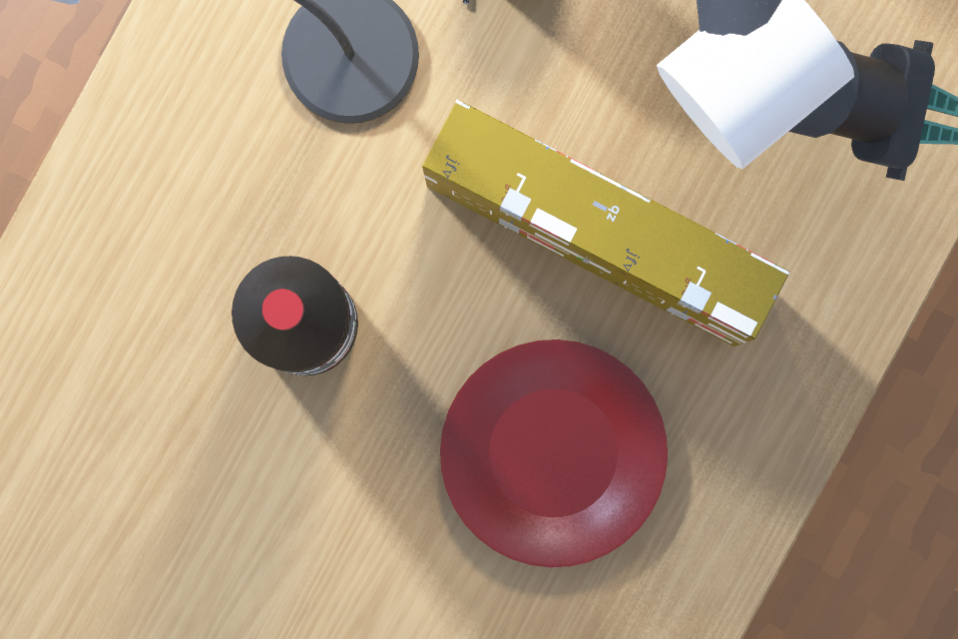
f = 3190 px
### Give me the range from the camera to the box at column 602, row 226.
around 2.47m

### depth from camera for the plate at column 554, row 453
around 2.67m

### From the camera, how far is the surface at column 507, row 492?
around 2.66m

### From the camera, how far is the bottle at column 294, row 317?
around 2.36m

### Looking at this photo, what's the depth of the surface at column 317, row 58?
around 2.66m

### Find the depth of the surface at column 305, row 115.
around 2.68m

